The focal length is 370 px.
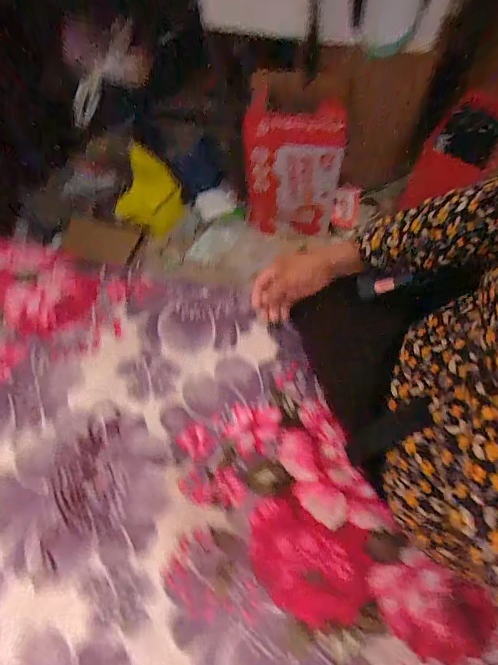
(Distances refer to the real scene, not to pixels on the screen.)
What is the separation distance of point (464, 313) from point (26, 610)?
619mm

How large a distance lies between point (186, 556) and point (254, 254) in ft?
2.802

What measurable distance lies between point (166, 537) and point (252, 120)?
2.914 feet

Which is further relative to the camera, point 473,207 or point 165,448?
point 165,448

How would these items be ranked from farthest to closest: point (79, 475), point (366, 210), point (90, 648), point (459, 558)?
point (366, 210)
point (79, 475)
point (90, 648)
point (459, 558)

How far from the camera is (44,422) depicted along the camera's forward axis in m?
0.547

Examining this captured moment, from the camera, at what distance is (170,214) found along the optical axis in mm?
1242

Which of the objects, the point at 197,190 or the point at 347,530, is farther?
the point at 197,190

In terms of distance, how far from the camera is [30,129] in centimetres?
95.3

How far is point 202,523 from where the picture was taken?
492 mm

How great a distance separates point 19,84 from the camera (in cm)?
83.6

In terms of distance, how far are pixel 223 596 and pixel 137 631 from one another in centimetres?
10.7

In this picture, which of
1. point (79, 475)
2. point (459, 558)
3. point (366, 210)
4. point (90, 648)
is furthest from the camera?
point (366, 210)

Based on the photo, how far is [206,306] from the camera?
1.997ft

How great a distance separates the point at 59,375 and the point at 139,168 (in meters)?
0.730

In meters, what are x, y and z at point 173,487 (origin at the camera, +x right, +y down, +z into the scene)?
(-0.103, 0.212, 0.510)

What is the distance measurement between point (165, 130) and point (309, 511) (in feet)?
2.939

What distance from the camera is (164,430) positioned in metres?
0.541

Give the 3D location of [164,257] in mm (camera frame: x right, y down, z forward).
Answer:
(-271, -238, 1214)

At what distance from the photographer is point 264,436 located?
0.531 meters

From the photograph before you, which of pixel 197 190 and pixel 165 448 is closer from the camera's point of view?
pixel 165 448

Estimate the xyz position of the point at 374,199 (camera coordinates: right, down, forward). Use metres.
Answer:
(0.372, -0.392, 1.106)

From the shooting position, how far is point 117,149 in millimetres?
1015
